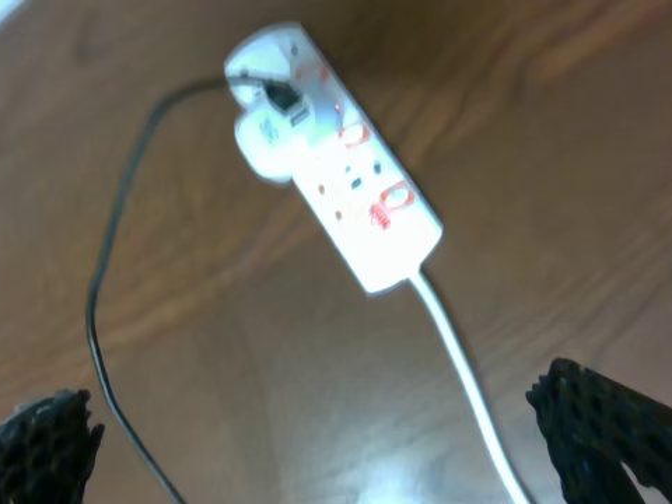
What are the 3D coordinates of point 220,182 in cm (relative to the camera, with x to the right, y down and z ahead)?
(-9.5, -5.7, 36.6)

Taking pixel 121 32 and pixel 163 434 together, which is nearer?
pixel 163 434

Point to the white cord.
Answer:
(468, 378)

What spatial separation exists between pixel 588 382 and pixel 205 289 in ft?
1.056

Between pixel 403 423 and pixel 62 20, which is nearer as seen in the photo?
pixel 403 423

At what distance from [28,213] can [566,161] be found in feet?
1.488

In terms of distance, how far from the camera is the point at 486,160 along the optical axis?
0.327 m

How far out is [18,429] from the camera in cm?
7.2

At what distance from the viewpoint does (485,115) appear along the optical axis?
0.329 meters

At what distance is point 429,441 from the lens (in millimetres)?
327

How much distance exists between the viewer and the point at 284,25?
36.1cm

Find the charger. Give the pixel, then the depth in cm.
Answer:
(268,142), 29.5 cm

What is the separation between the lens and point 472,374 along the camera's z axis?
1.049 ft

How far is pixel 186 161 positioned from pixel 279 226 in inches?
3.94

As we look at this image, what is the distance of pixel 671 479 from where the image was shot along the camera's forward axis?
6.3 centimetres

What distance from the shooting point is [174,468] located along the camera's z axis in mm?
364

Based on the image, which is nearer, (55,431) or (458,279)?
(55,431)

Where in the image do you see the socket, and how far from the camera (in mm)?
(335, 154), 321 mm

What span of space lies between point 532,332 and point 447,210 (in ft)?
0.328

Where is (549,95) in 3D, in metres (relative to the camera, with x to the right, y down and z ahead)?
(0.145, -0.107, 0.322)
